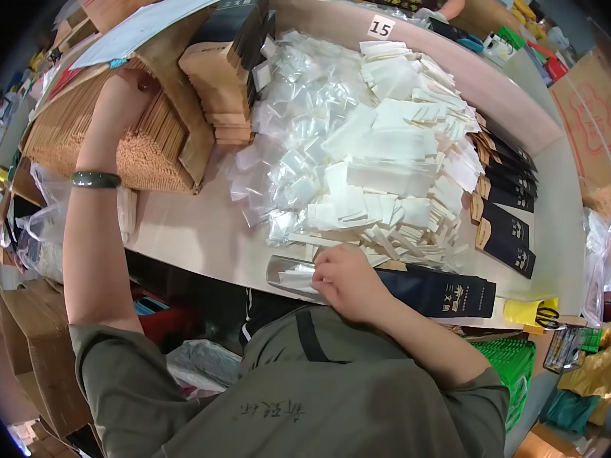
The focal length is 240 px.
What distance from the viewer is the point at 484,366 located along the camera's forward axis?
22.3 cm

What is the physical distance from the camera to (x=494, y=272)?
0.428m

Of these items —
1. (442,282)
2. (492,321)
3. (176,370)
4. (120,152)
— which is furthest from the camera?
(176,370)

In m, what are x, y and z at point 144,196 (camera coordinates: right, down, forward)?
(-0.370, -0.079, 0.445)

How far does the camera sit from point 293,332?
1.139 feet

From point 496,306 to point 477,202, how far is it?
0.273m

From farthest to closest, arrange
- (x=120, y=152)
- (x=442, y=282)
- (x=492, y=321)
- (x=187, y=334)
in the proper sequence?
(x=187, y=334), (x=492, y=321), (x=442, y=282), (x=120, y=152)

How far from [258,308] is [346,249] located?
0.239 meters

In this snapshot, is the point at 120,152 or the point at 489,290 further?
the point at 489,290

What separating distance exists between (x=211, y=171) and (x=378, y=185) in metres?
0.336

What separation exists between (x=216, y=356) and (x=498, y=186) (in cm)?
106.8

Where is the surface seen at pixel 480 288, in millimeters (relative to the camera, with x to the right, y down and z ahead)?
(364, 118, 376)

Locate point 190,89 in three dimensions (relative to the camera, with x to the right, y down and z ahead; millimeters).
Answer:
(-180, -221, 287)

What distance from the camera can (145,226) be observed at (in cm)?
43.5

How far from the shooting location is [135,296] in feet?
2.625

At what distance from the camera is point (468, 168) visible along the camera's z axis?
1.326 feet

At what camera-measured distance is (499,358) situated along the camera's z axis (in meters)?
0.503

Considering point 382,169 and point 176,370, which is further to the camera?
point 176,370

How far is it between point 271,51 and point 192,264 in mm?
460

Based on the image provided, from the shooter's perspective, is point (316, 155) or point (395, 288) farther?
point (316, 155)

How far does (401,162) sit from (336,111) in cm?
16.4

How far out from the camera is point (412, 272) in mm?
379

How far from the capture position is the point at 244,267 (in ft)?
1.405
